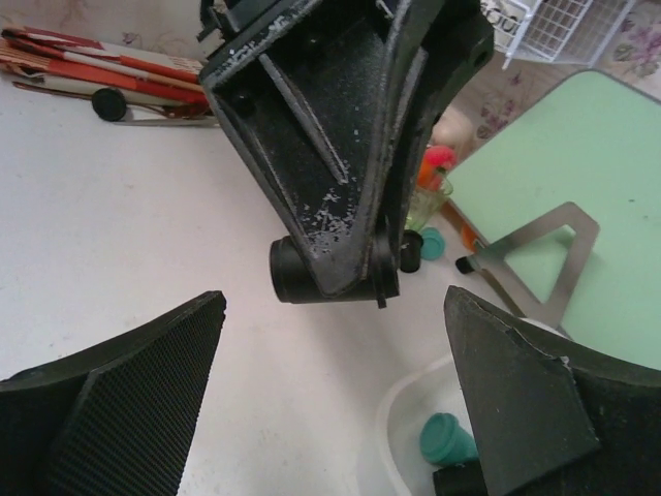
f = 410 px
1. To grab the teal capsule @ (x=446, y=439), should the gripper move toward the left or right side of the image?
right
2. If the aim is to nudge the teal capsule @ (x=446, y=439) so it ends up nearer the black capsule @ (x=290, y=273), should the gripper contact the teal capsule @ (x=446, y=439) on its right or left side from the camera's perspective?
right
3. If a depth image from this camera shows near things brighter, would the black capsule @ (x=290, y=273) appear darker than the teal capsule @ (x=446, y=439)?
no
